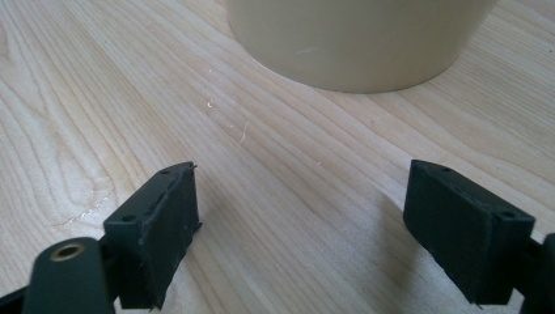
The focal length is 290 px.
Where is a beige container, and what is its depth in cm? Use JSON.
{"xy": [358, 46], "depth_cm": 11.1}
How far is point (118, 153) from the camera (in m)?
0.116
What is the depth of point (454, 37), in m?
0.117
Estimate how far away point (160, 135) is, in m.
0.121
